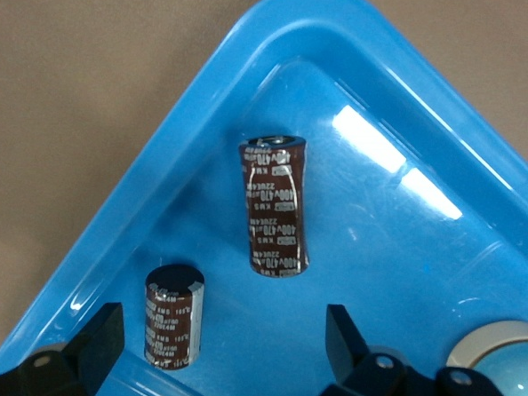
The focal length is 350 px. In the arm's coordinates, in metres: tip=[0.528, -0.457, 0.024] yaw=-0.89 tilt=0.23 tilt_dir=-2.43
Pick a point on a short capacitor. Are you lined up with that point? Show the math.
Short capacitor: pixel (172, 314)
Spot straight below the gripper: (227, 286)
Error right in the picture: about -0.026 m
Error up in the picture: about 0.003 m
Picture right, in the arm's axes = (cos(yaw), sin(yaw)) = (cos(-0.89), sin(-0.89)) = (0.629, -0.777)
Picture up, in the arm's axes = (-sin(yaw), cos(yaw)) = (0.777, 0.629)
Move = error right * picture right + error up * picture up = -0.026 * (0.629, -0.777) + 0.003 * (0.777, 0.629) = (-0.014, 0.022) m
Target = tip + move = (0.528, -0.457) + (-0.014, 0.022) = (0.514, -0.435) m
Distance to move = sqrt((-0.014)^2 + 0.022^2) = 0.026 m
Lined up (within 0.02 m)? 0.026 >= 0.02, so no
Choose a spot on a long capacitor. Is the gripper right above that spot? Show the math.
Long capacitor: pixel (275, 205)
Spot straight below the gripper: (227, 286)
Error right in the picture: about 0.024 m
Error up in the picture: about 0.058 m
Picture right, in the arm's axes = (cos(yaw), sin(yaw)) = (cos(-0.89), sin(-0.89)) = (0.629, -0.777)
Picture up, in the arm's axes = (-sin(yaw), cos(yaw)) = (0.777, 0.629)
Move = error right * picture right + error up * picture up = 0.024 * (0.629, -0.777) + 0.058 * (0.777, 0.629) = (0.060, 0.018) m
Target = tip + move = (0.528, -0.457) + (0.060, 0.018) = (0.588, -0.439) m
Distance to move = sqrt(0.060^2 + 0.018^2) = 0.063 m
Lined up (within 0.02 m)? 0.063 >= 0.02, so no
